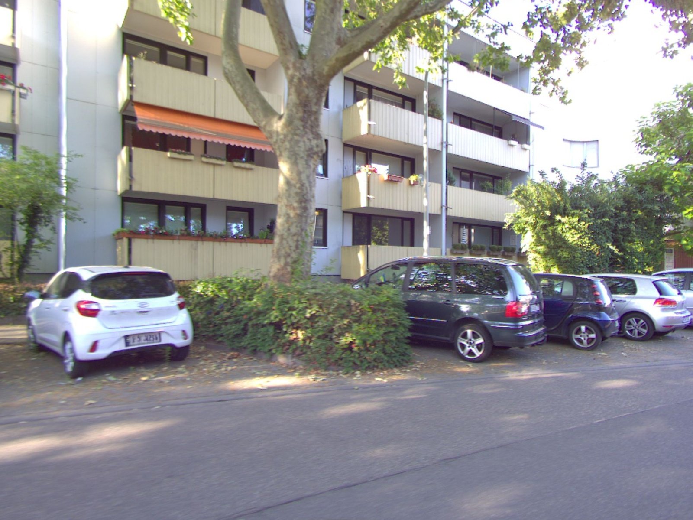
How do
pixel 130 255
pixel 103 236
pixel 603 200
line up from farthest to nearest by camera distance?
1. pixel 603 200
2. pixel 103 236
3. pixel 130 255

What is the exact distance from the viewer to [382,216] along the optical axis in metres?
19.5

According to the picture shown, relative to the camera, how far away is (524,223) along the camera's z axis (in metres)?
17.6

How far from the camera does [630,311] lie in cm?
1015

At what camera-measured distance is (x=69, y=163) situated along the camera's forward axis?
13477 mm

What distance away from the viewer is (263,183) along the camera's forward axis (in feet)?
52.7

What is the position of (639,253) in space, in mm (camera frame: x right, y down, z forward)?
(12143, -245, 17802)

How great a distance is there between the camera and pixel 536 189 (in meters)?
17.0

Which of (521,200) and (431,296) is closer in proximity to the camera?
(431,296)

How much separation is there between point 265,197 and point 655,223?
16.2 meters

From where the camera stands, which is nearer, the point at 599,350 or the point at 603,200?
the point at 599,350

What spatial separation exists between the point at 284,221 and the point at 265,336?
6.89ft

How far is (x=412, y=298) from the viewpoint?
26.2 ft

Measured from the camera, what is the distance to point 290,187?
794cm

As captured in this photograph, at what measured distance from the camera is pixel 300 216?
26.3 ft

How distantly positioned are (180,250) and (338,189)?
22.7ft

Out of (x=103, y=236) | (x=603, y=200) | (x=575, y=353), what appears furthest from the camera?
(x=603, y=200)

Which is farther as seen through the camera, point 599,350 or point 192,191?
point 192,191

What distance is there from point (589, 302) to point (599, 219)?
10.1 m

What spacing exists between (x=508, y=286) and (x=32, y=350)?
8174 mm

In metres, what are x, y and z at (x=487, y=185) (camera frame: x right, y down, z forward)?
(7.11, -3.62, 21.57)

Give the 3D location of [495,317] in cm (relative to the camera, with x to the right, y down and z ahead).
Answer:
(247, 92, 710)

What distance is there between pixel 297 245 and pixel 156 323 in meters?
2.83
